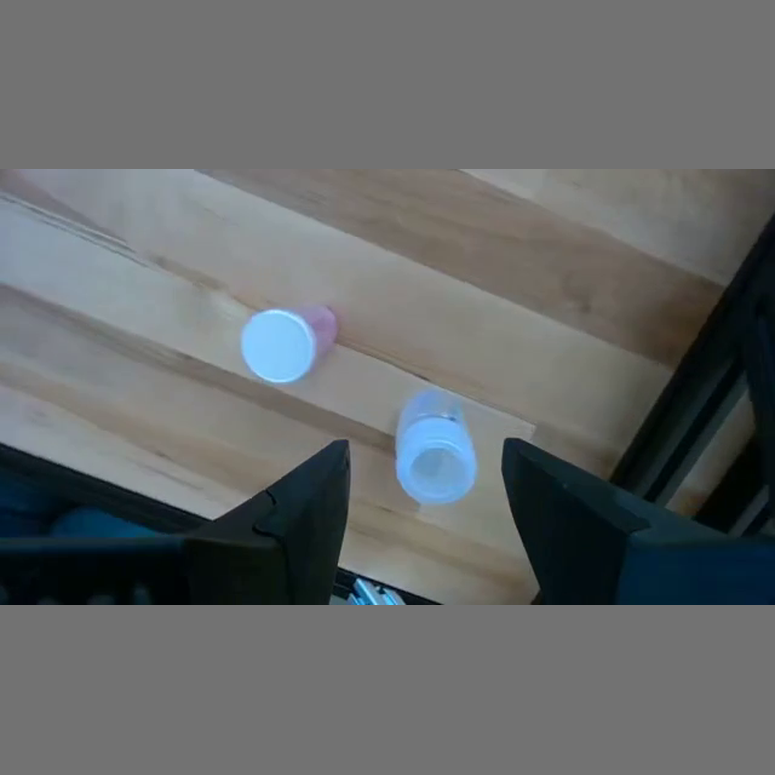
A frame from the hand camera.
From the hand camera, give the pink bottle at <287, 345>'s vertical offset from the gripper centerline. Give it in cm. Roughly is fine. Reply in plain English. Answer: In the eye-in-hand camera, the up/down gap between the gripper's aim and the pink bottle at <287, 345> is 2 centimetres up.
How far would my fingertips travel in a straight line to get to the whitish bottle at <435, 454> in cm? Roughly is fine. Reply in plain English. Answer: The distance separating the whitish bottle at <435, 454> from the fingertips is 4 centimetres.
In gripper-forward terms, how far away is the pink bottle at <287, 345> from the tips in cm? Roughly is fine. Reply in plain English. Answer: Ignoring sideways offset, the pink bottle at <287, 345> is ahead of the fingertips along the gripper's pointing direction by 4 centimetres.
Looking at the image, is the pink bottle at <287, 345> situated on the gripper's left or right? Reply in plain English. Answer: Relative to the end effector, the pink bottle at <287, 345> falls on the left.
